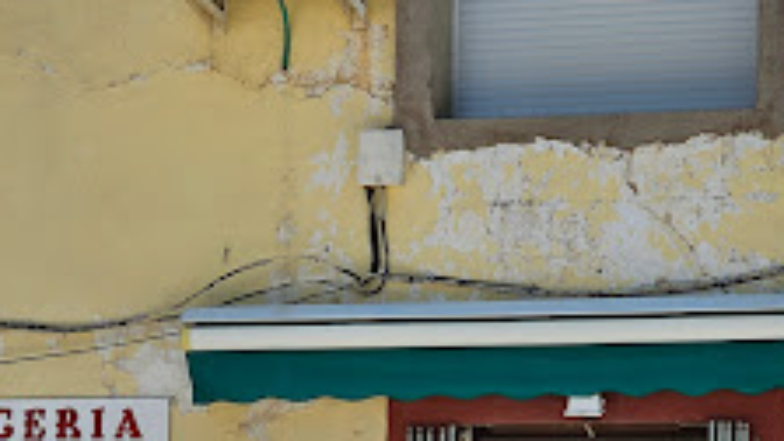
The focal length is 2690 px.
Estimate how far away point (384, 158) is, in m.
11.62
